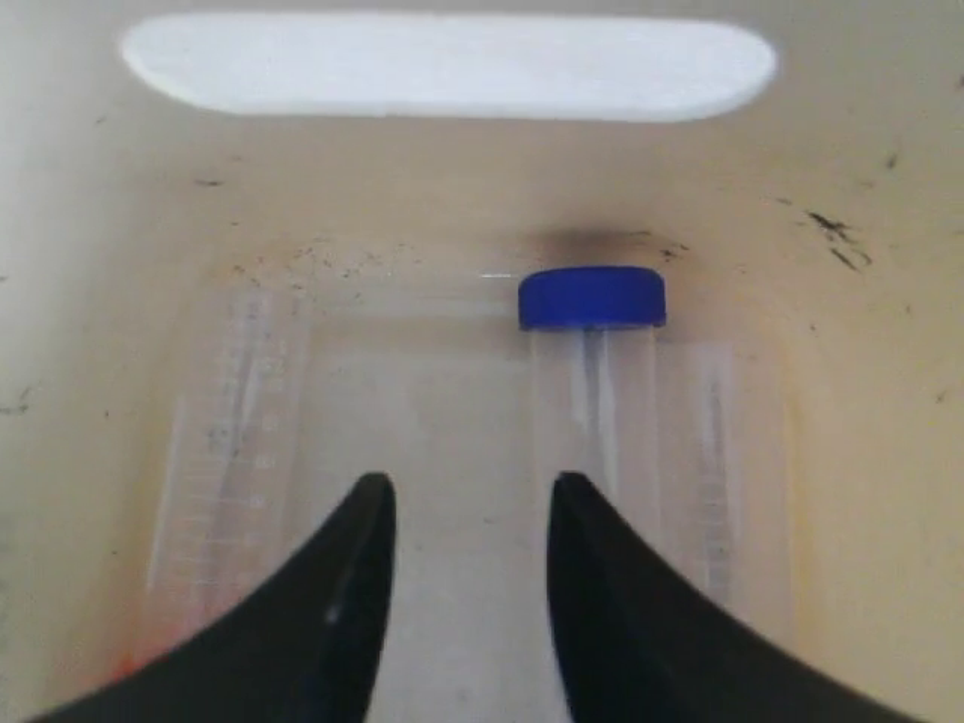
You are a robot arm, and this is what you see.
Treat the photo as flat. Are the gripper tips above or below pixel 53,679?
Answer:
Above
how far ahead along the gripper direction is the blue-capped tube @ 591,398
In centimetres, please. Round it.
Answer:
7 centimetres
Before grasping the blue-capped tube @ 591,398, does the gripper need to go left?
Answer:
No
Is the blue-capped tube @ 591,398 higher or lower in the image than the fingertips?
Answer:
Higher
